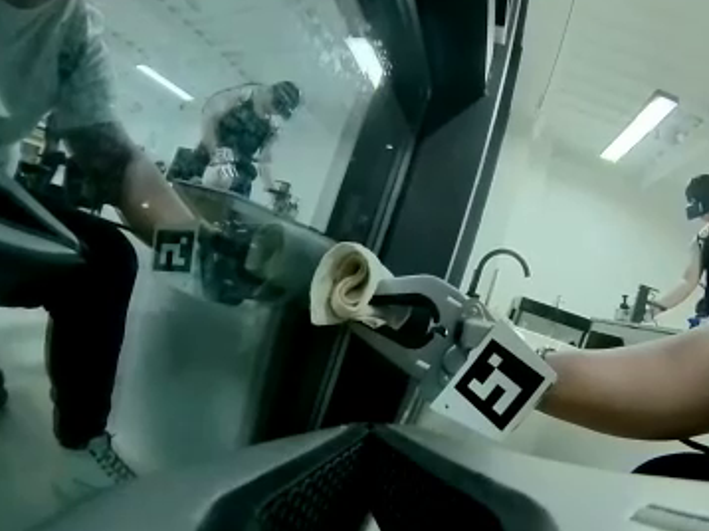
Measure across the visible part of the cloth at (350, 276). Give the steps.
Real size ≈ 7.1 cm
Opposite edges: (345, 321), (355, 245)
Size in pixels = √((355 - 345)² + (321 - 245)²) = 77 px
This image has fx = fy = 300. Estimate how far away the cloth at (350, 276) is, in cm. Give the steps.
Depth = focal length × real size / size in pixels = 300 × 7.1 / 77 = 27.7 cm
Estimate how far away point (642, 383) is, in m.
0.223
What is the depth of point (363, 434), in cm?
9.7
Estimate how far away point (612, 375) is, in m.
0.240
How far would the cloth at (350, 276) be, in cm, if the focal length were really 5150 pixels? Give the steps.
Depth = focal length × real size / size in pixels = 5150 × 7.1 / 77 = 474.9 cm
